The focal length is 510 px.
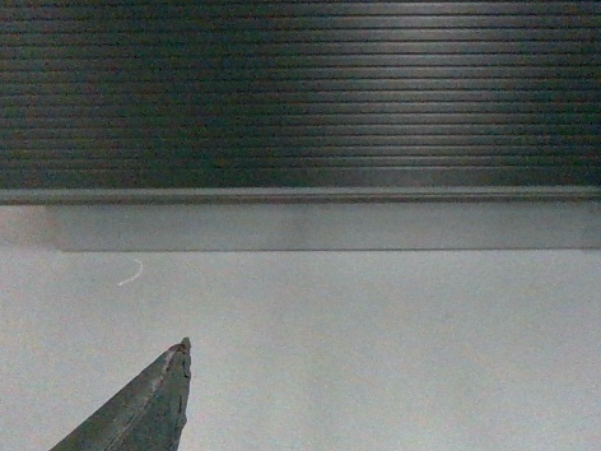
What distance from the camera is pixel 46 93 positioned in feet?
3.382

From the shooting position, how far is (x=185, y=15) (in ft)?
3.032

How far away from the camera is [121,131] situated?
1.048 meters

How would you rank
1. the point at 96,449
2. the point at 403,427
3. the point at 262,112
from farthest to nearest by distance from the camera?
the point at 262,112 > the point at 403,427 > the point at 96,449

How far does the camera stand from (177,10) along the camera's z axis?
36.28 inches

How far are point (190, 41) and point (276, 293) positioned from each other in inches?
21.19

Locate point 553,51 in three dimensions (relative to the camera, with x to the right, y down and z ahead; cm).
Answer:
(45.5, -31.4, 88.5)

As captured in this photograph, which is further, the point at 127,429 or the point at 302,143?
the point at 302,143

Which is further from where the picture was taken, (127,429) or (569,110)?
(569,110)

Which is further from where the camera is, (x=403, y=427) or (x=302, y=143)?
(x=302, y=143)

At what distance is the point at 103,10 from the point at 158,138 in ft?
0.795

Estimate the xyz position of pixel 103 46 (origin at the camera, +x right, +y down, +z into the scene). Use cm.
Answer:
(-35.2, -32.3, 96.6)

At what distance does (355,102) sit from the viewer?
3.195 ft

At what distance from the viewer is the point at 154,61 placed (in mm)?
974

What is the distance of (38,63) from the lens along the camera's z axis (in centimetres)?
100.3

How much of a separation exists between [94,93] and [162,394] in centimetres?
103.3

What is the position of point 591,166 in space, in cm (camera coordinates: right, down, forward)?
(58.2, -11.9, 97.2)

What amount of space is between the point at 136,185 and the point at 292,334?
0.453 m

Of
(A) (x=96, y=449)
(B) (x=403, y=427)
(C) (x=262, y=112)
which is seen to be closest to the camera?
(A) (x=96, y=449)

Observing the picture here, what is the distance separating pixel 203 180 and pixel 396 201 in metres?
0.407

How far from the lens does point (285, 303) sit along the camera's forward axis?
43.19 inches

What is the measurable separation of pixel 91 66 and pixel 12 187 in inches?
13.91

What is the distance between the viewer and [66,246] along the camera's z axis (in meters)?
1.296
